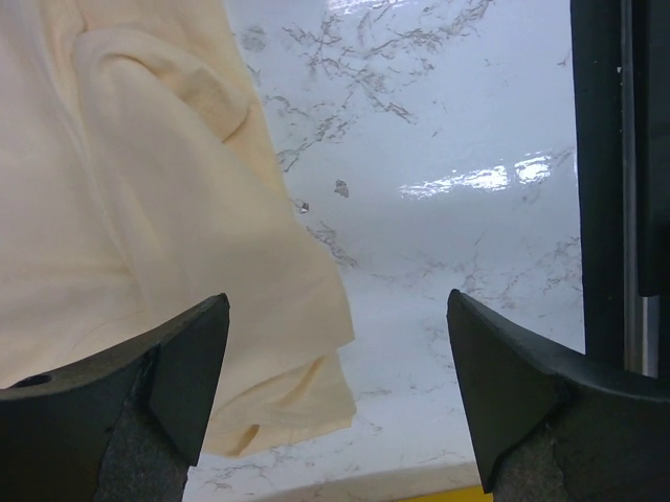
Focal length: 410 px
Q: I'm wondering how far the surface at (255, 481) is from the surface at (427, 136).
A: Straight line: 0.276 metres.
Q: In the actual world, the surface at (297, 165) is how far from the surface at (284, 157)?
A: Around 0.009 metres, point to point.
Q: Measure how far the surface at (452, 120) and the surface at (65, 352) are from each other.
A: Approximately 0.283 metres.
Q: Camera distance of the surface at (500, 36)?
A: 0.219 metres.
